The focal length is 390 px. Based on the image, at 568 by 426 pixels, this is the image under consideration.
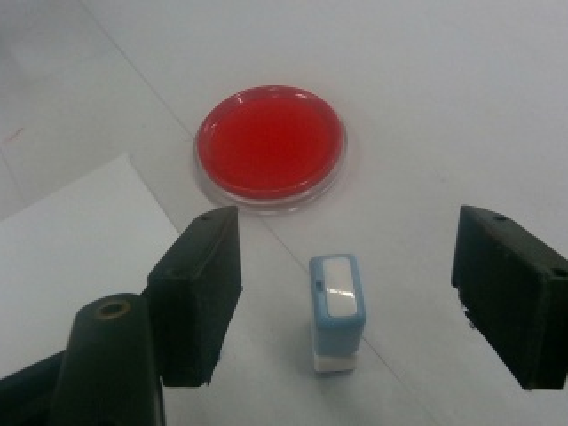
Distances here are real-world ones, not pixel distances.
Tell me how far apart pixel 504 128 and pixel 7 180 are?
27.9 centimetres

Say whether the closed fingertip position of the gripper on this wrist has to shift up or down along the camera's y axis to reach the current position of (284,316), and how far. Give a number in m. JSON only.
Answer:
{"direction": "down", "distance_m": 0.039}

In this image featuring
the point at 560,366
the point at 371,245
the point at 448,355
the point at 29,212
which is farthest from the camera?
the point at 29,212

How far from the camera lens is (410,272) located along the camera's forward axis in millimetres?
172

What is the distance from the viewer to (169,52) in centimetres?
27.0

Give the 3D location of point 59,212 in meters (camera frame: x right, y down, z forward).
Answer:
(-0.116, 0.000, 0.208)

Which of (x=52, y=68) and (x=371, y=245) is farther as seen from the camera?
(x=52, y=68)

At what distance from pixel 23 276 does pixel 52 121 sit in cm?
10.2

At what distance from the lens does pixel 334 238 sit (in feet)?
0.61

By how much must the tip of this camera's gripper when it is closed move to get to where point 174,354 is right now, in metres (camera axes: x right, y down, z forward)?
(-0.037, 0.019, -0.040)

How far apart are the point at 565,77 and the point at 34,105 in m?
0.33

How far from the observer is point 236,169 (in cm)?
19.5

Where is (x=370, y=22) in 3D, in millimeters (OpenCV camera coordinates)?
(62, -136, 270)

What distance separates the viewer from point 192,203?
0.20m

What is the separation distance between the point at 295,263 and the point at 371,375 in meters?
0.06

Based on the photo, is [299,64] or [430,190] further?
[299,64]

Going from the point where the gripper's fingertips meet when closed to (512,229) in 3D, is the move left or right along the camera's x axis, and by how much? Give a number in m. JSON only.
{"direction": "right", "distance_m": 0.033}

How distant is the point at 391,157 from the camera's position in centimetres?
20.7

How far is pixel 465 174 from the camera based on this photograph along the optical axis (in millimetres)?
196

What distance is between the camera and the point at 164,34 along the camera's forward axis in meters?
0.28

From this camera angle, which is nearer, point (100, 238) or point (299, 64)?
point (100, 238)

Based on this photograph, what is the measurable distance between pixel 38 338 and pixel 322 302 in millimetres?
138

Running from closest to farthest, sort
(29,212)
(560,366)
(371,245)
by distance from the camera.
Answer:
1. (560,366)
2. (371,245)
3. (29,212)

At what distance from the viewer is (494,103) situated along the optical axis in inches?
8.68

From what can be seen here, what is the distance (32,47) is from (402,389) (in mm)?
320

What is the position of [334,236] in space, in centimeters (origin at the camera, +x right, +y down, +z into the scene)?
(2.5, 1.2, 18.5)

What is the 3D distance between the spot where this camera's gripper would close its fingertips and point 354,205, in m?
0.09
